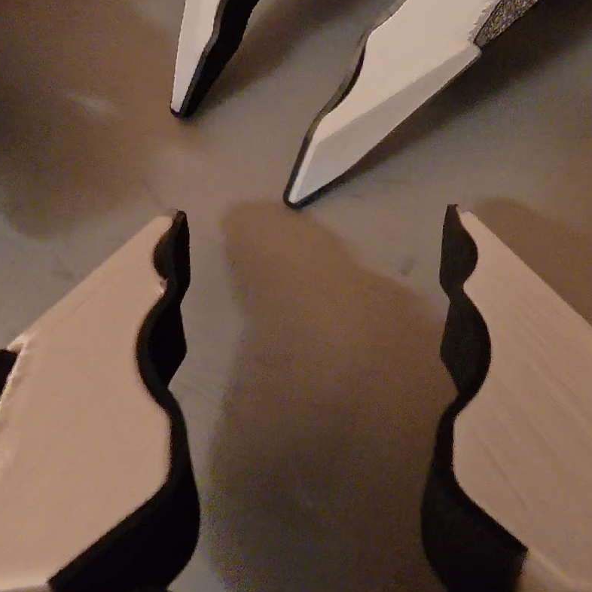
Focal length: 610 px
### Is point <126, 555> nearer the camera than point <291, 65>, or is it the reverse? Answer in JSON.
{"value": "point <126, 555>"}

### I need to know which of point <399, 402> and point <471, 578> is farther from the camera. Answer in JSON.
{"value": "point <399, 402>"}

### How far does point <86, 138> lie from the point of view of this shot (meters)? Answer in JSON.
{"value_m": 0.180}

